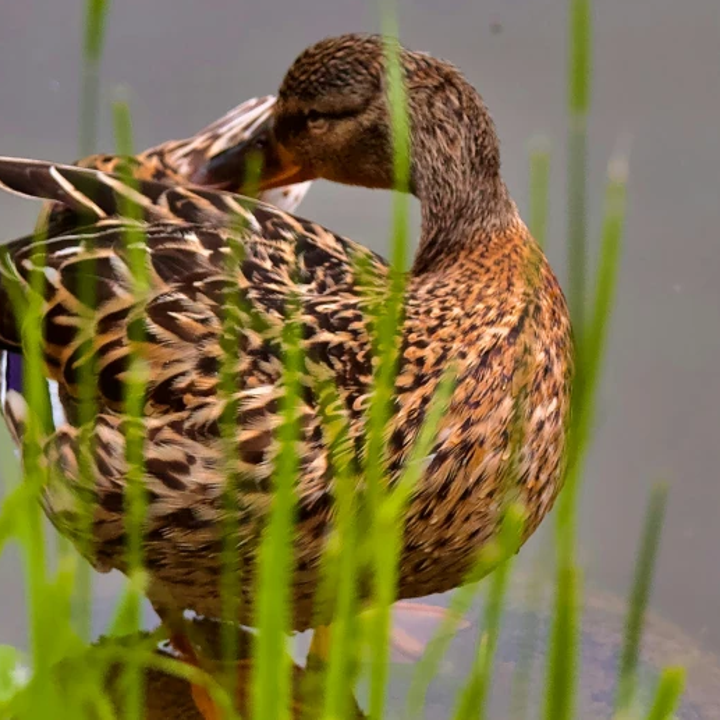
- how wide the green grass blade at <387, 368> is?
- 0.6 cm
